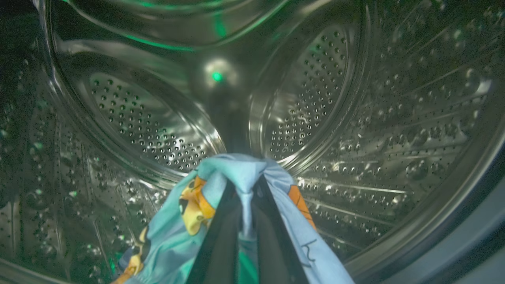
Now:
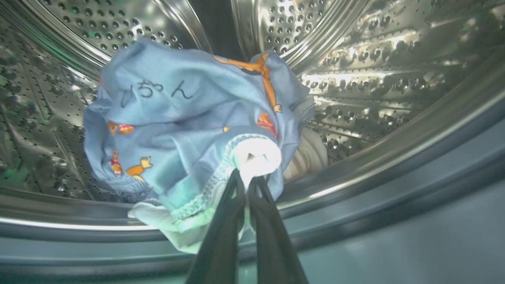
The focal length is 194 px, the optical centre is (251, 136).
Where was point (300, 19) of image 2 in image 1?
[294, 137]
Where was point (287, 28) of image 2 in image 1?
[285, 142]
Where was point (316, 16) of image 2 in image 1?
[306, 136]
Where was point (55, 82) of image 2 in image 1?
[101, 177]
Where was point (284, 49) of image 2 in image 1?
[284, 155]
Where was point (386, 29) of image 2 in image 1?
[361, 153]
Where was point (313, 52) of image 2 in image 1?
[307, 159]
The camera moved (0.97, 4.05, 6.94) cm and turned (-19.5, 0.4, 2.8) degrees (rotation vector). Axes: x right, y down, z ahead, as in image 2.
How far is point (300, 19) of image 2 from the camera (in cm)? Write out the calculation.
Same point in image 1: (294, 137)
Lens distortion: small
Without the rotation = (294, 137) rotated by (19.5, -0.4, -2.8) degrees = (293, 66)
Parallax in y = 66 - 19 = 47 px
Pixels from centre = 66 - 136 = -70 px
Depth = (focal length * move down - pixels from centre * move ahead) / parallax = (194 * 4.05 - (-70) * 6.94) / 47 = (785.7 - (-485.8)) / 47 = 1271.5 / 47 = 27.1 cm
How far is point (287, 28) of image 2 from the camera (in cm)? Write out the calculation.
Same point in image 1: (285, 142)
Lens distortion: small
Without the rotation = (285, 142) rotated by (19.5, -0.4, -2.8) degrees = (284, 72)
Parallax in y = 72 - 28 = 44 px
Pixels from centre = 72 - 136 = -64 px
Depth = (focal length * move down - pixels from centre * move ahead) / parallax = (194 * 4.05 - (-64) * 6.94) / 44 = (785.7 - (-444.16)) / 44 = 1229.86 / 44 = 28.0 cm
